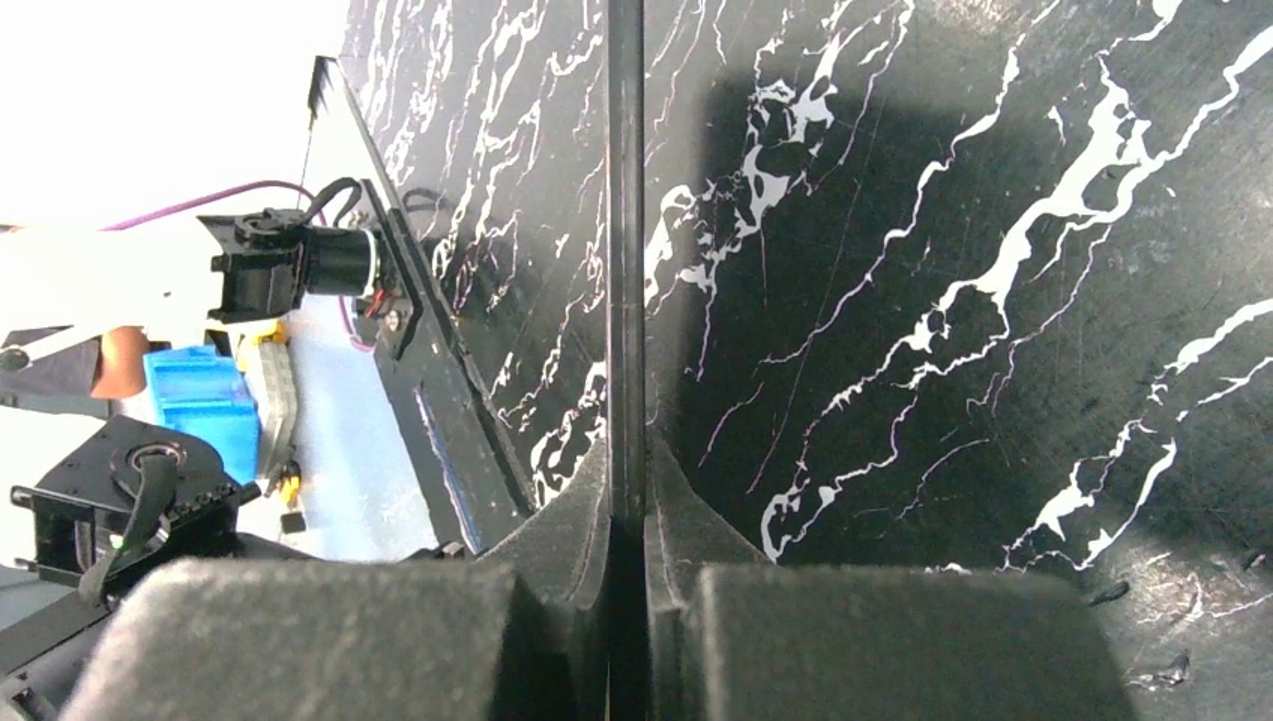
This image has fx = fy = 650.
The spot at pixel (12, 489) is 24 cm above the table.
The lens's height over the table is 21 cm.
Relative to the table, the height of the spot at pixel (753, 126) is 0 cm.
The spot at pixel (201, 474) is 17 cm above the table.
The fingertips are 12 cm off the table.
